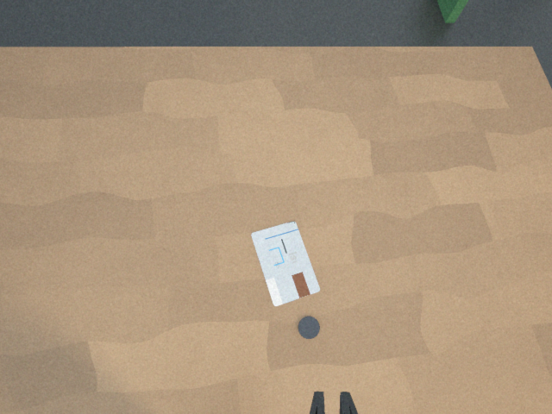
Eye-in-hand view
Q: Depth comparison between the card near (x=285, y=263) and the spot at pixel (x=473, y=72): which is farther?
A: The spot at pixel (x=473, y=72).
Q: camera to the coin near (x=309, y=327) distance pls
A: 16.1 inches.
Q: Between the spot at pixel (x=46, y=263) and the spot at pixel (x=215, y=3), which is further from where the shot was taken?
A: The spot at pixel (x=215, y=3).
Q: closest to cam between the spot at pixel (x=215, y=269) and the spot at pixel (x=109, y=68)?
A: The spot at pixel (x=215, y=269).
Q: Please tell me the depth of the spot at pixel (x=185, y=226) as seen from the camera.
A: 17.3 inches.
